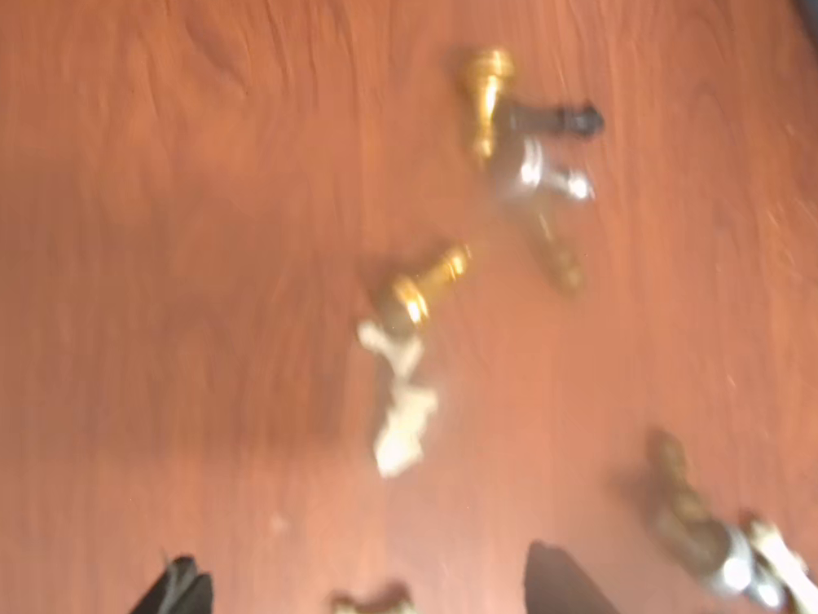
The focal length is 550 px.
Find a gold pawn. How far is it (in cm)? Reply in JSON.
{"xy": [415, 293], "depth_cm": 19.7}
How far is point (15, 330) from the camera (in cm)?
19.2
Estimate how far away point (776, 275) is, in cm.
24.5
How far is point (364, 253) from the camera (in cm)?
21.7
